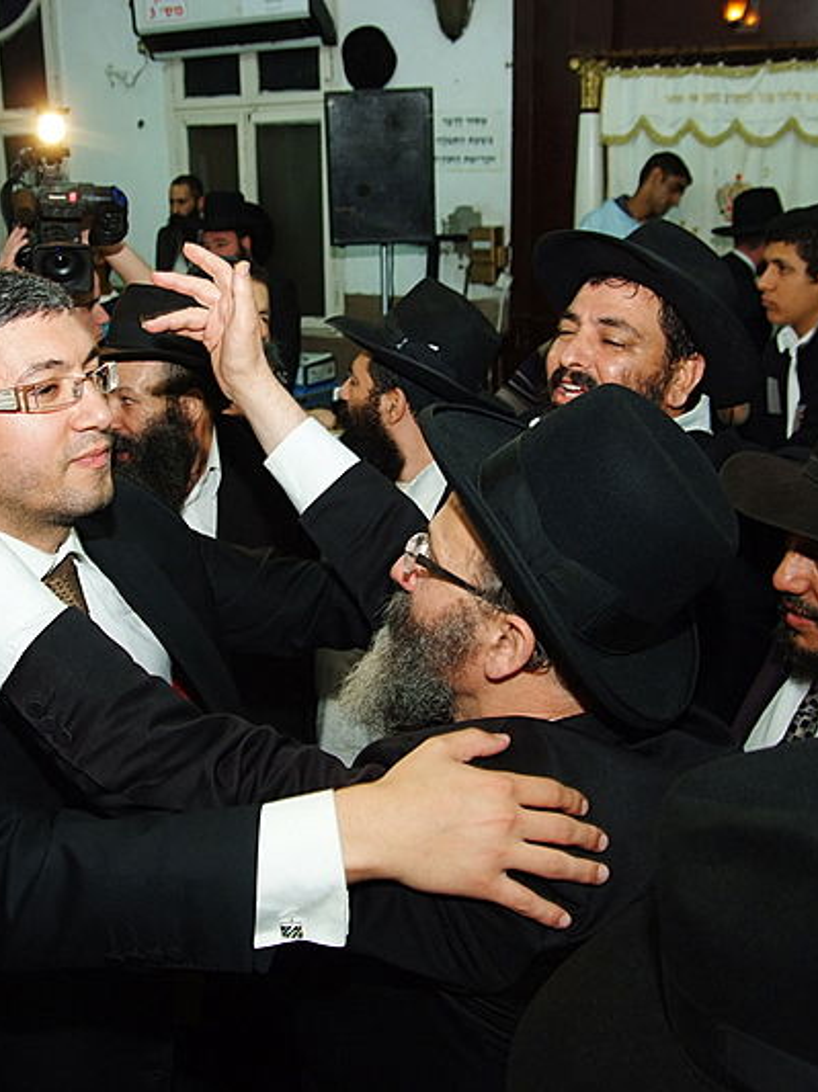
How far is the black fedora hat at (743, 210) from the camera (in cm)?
385.0
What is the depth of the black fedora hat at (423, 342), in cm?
187.0
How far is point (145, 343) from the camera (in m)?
2.110
